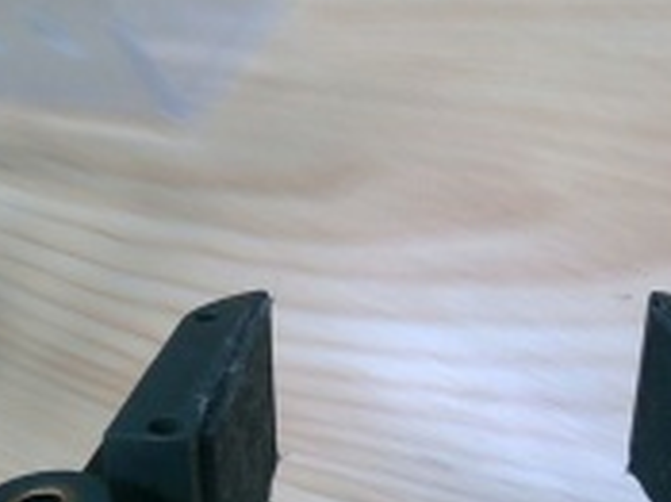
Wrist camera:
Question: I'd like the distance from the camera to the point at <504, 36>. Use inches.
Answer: 9 inches.

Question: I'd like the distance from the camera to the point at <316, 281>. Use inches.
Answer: 8 inches.

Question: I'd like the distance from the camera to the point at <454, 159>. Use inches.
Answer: 8 inches.

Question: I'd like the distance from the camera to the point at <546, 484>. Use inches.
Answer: 6 inches.

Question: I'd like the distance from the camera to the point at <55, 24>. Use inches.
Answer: 10 inches.

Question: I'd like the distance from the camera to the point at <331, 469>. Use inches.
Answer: 7 inches.

